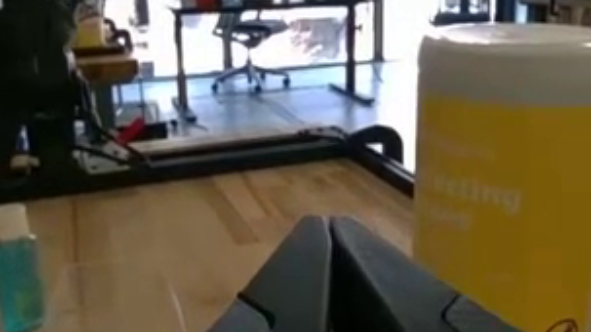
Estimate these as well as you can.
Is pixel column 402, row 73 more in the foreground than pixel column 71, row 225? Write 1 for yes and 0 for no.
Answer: 0
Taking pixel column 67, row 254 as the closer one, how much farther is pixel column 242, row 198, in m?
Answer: 0.127 meters
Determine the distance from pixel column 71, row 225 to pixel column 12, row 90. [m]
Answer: 0.250 meters
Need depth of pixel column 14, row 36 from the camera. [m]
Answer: 0.406 meters
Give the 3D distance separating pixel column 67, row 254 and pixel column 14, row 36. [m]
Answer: 0.239 meters
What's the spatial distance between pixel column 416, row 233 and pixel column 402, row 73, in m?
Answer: 4.679 meters
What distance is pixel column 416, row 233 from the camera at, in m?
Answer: 0.367 meters
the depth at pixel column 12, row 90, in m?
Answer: 0.418 meters
